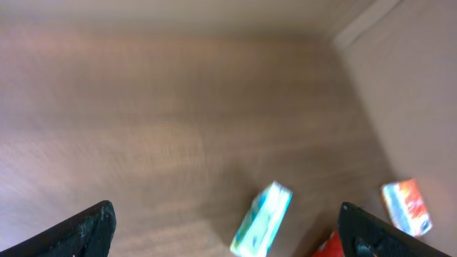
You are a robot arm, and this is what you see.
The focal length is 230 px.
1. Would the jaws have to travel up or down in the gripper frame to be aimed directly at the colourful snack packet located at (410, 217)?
Down.
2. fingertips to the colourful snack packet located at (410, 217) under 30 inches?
Yes.
